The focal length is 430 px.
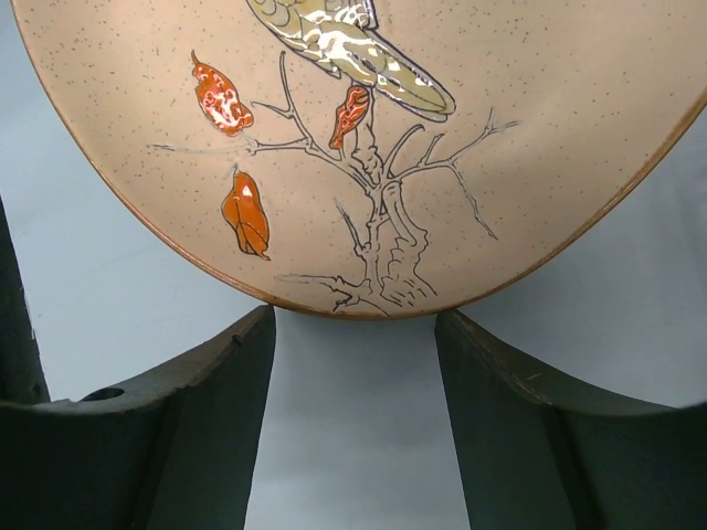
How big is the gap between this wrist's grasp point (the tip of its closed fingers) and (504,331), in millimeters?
55

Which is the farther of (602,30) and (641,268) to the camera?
(641,268)

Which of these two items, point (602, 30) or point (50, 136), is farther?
point (50, 136)

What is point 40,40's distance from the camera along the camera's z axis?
138 mm

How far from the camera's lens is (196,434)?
80 mm

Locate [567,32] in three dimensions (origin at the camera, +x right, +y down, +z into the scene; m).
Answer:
(0.064, -0.068, 0.127)

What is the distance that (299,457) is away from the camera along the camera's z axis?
0.16 metres

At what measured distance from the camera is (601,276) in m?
0.15

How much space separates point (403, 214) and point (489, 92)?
47 millimetres

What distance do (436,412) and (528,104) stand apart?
107 mm

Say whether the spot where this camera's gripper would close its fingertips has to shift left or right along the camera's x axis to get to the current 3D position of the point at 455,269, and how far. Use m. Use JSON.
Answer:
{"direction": "right", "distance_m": 0.034}

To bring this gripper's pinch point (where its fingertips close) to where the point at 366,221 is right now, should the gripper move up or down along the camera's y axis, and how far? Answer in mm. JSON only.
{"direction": "up", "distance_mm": 31}

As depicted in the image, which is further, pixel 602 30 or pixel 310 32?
pixel 310 32

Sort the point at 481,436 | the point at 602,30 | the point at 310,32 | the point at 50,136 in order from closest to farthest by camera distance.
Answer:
the point at 481,436, the point at 602,30, the point at 310,32, the point at 50,136

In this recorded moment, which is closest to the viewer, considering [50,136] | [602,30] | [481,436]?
[481,436]

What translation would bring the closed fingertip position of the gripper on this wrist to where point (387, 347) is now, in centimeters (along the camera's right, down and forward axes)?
(1.4, 1.4, 0.8)

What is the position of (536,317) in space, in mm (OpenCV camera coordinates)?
(64, 19, 151)

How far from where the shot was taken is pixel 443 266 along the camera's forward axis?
5.54 inches

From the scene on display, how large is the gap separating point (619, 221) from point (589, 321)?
0.119 feet

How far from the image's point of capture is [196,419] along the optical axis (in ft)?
0.26

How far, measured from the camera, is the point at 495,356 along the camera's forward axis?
9.9cm

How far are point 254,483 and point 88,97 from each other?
0.15 metres

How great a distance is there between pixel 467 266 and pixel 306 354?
0.07 metres

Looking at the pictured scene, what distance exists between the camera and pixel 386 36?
141 mm

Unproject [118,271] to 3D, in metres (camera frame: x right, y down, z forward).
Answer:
(-0.094, 0.004, 0.174)

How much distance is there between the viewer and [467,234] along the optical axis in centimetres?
14.0

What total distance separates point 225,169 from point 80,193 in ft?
0.24
